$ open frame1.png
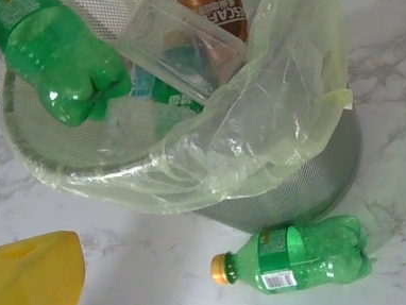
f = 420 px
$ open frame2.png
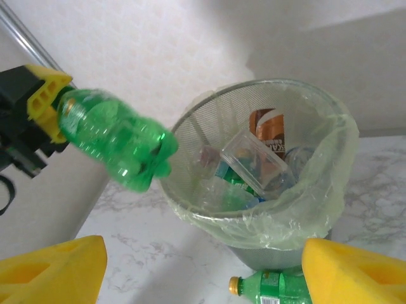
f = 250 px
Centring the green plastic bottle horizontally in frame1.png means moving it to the left.
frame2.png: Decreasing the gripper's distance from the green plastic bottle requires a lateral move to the left.
